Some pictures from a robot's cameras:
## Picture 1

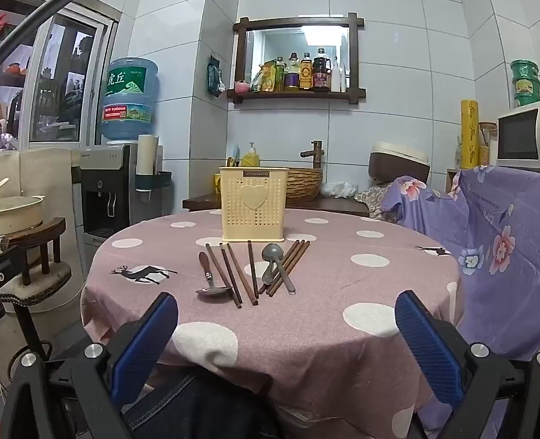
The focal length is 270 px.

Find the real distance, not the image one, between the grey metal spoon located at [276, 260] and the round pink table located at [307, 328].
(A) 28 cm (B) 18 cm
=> (B)
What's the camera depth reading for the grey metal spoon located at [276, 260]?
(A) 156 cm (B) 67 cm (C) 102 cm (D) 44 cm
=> (D)
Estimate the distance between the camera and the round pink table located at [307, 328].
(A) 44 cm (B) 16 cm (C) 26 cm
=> (C)
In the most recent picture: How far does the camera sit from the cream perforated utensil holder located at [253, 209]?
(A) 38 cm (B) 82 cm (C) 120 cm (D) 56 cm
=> (D)
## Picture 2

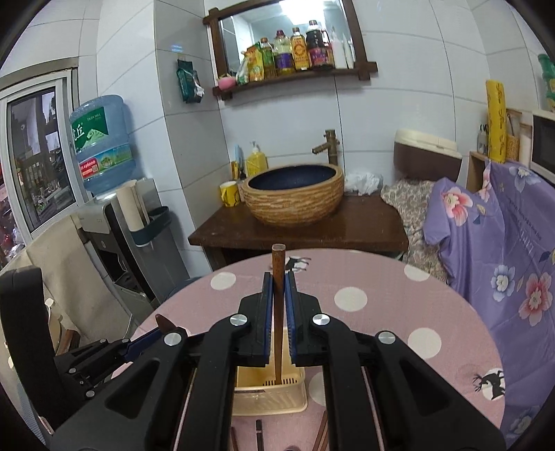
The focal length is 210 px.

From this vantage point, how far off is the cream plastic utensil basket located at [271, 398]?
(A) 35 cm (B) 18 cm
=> (B)
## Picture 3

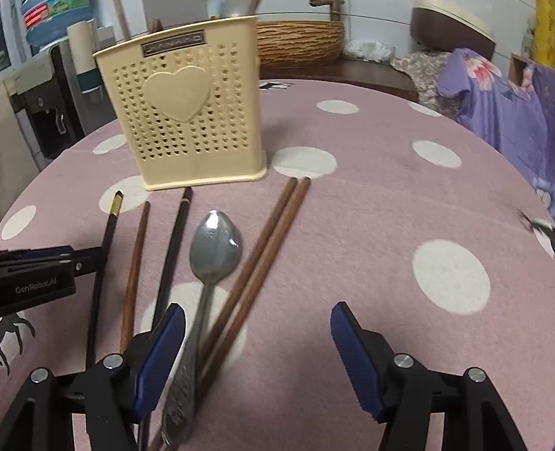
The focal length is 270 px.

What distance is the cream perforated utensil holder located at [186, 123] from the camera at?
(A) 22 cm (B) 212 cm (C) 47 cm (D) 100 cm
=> (A)
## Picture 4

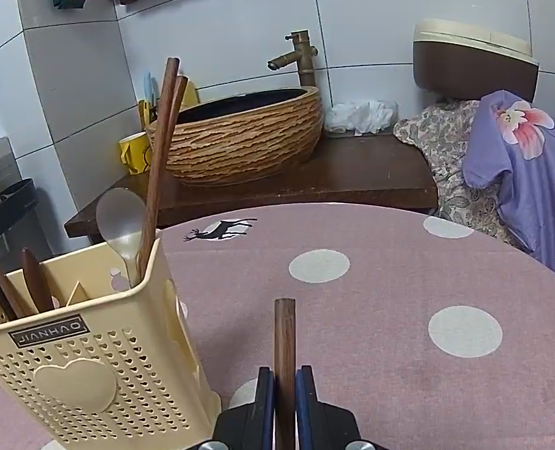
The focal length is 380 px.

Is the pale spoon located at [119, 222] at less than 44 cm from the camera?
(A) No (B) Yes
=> (B)
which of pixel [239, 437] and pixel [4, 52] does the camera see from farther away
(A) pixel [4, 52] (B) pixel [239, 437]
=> (A)
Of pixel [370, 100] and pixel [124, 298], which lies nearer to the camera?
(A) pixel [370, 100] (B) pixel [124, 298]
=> (B)
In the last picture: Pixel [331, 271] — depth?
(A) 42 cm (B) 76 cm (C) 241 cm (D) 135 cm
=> (A)
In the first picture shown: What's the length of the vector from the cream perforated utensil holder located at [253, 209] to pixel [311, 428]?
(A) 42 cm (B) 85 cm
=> (A)
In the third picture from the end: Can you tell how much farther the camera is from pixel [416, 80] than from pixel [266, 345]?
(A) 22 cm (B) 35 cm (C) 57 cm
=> (C)
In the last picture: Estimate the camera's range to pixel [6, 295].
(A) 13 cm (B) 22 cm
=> (B)
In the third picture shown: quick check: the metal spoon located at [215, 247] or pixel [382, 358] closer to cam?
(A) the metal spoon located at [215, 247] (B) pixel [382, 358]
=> (B)
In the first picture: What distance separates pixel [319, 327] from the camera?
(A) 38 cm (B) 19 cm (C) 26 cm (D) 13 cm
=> (C)
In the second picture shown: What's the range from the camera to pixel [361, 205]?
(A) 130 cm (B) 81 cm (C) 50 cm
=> (B)
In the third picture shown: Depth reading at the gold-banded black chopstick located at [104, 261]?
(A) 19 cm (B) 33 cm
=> (A)
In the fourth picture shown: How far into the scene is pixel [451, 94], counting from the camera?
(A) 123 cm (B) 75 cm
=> (B)
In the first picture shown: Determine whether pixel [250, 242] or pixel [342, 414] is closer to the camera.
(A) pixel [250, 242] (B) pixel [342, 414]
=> (B)
